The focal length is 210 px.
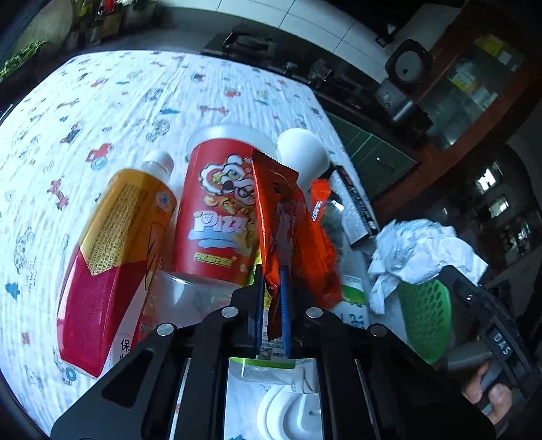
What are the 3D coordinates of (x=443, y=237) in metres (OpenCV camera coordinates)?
(0.158, 0.017, 0.145)

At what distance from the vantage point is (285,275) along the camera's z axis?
0.102m

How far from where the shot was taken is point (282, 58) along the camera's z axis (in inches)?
29.23

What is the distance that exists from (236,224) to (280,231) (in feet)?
0.115

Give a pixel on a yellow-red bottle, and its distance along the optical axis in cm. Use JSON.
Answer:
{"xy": [112, 244], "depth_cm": 9.5}

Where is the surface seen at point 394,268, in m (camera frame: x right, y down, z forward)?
(0.117, 0.048, 0.173)

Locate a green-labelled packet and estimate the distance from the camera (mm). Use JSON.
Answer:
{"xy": [352, 305], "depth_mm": 164}

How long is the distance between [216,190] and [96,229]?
86mm

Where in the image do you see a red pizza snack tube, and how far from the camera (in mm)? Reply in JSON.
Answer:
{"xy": [217, 210], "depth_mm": 136}

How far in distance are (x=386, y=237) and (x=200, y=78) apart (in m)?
0.441

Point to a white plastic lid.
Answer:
(288, 410)

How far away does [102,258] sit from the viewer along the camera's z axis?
8.8 cm

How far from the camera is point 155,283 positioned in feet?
0.364

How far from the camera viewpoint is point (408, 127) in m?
0.753

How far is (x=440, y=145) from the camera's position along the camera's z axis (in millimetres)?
823

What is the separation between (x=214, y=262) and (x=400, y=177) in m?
1.173

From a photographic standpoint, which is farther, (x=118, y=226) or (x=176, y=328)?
(x=118, y=226)

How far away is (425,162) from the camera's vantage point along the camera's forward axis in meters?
0.884

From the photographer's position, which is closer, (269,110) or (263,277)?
(263,277)

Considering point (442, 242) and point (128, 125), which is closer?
point (442, 242)

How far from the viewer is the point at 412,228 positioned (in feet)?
0.558

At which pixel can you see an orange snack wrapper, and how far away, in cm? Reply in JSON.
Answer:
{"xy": [288, 223], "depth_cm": 12.8}
